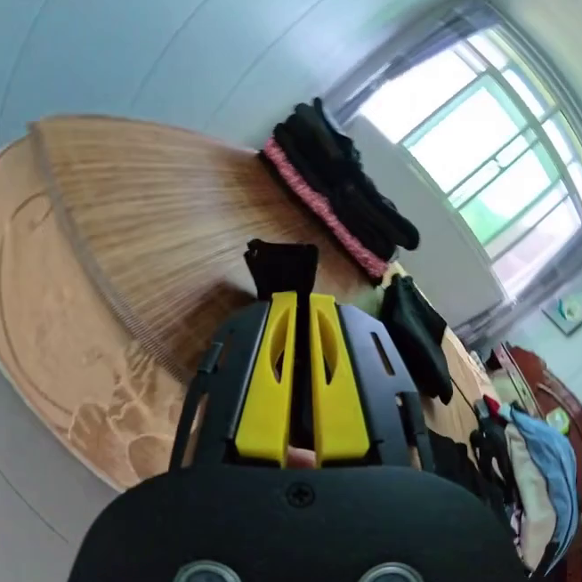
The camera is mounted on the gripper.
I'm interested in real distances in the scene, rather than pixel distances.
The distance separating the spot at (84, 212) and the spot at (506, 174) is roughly 441.3 cm.
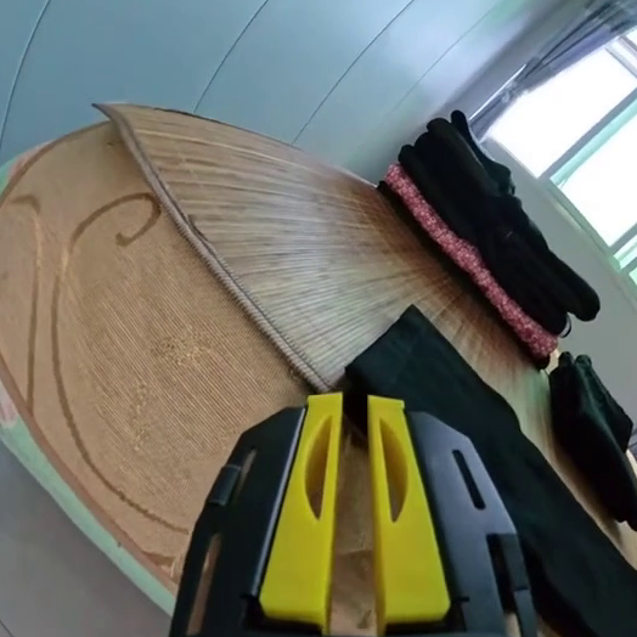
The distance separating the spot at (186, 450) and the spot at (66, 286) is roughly 21.8 cm.
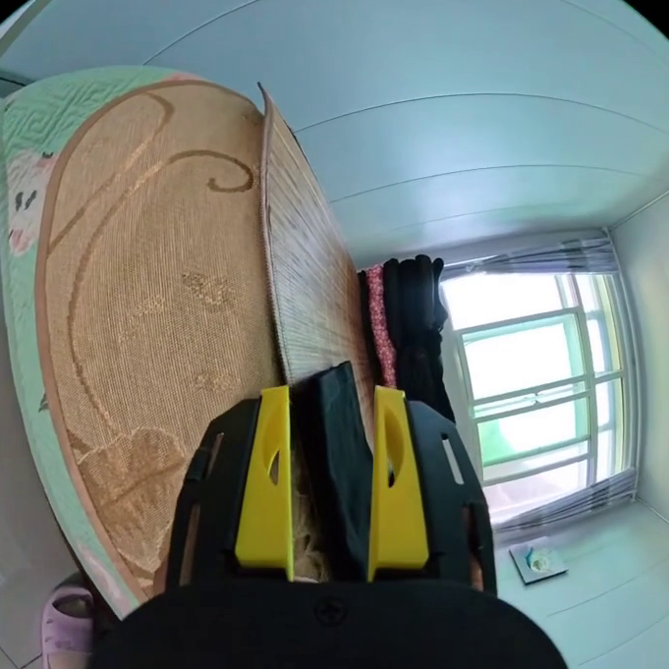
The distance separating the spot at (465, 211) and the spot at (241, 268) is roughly 310.2 cm.
